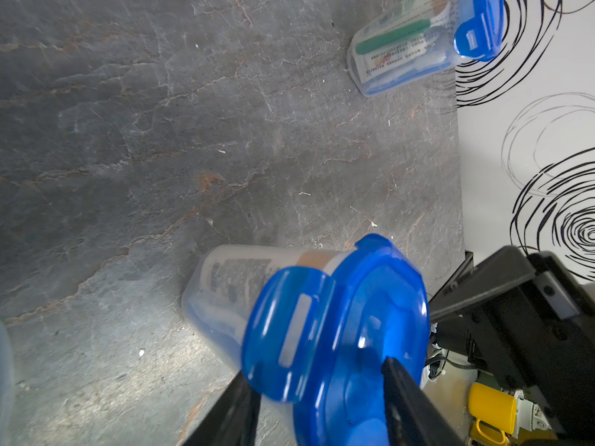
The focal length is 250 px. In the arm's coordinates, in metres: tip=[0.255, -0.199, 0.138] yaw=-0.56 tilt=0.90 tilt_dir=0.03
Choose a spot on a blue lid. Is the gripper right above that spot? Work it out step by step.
Blue lid: pixel (326, 327)
Where the gripper would land: (320, 366)
Offset right in the image ~ -0.009 m, ignoring height (the point only appears right of the landing spot because of the viewpoint)
Offset up in the image ~ 0.020 m
Image right, in the arm's axes = (cos(yaw), sin(yaw)) = (cos(-0.56), sin(-0.56)) = (0.847, -0.531)
Image up, in the arm's axes = (-sin(yaw), cos(yaw)) = (0.531, 0.847)
Move = offset right * image right + offset up * image up = -0.009 * (0.847, -0.531) + 0.020 * (0.531, 0.847) = (0.003, 0.022) m
Target = tip + move = (0.255, -0.199) + (0.003, 0.022) = (0.258, -0.177) m
Distance to move = sqrt(0.003**2 + 0.022**2) = 0.022 m
Lined up (within 0.02 m)? 0.022 >= 0.02, so no
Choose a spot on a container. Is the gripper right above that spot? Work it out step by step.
Container: pixel (428, 36)
Where the gripper would land: (320, 366)
Offset right in the image ~ 0.184 m
Offset up in the image ~ 0.222 m
Image right, in the arm's axes = (cos(yaw), sin(yaw)) = (cos(-0.56), sin(-0.56)) = (0.847, -0.531)
Image up, in the arm's axes = (-sin(yaw), cos(yaw)) = (0.531, 0.847)
Move = offset right * image right + offset up * image up = 0.184 * (0.847, -0.531) + 0.222 * (0.531, 0.847) = (0.274, 0.090) m
Target = tip + move = (0.255, -0.199) + (0.274, 0.090) = (0.529, -0.109) m
Distance to move = sqrt(0.274**2 + 0.090**2) = 0.288 m
Lined up (within 0.02 m)? 0.288 >= 0.02, so no
